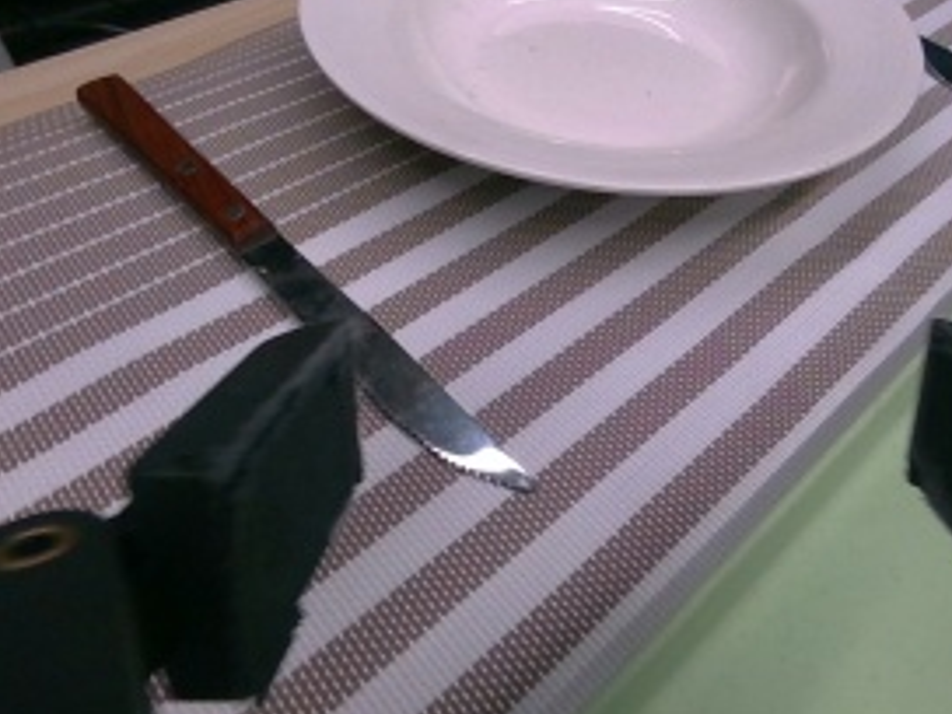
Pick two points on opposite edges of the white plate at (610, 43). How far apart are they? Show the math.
Real size ≈ 19.9 cm
Edges: (309, 45), (915, 45)
Apparent size = 915 - 309 = 606 px
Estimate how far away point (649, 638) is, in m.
0.149
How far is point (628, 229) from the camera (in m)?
0.238
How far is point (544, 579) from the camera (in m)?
0.164
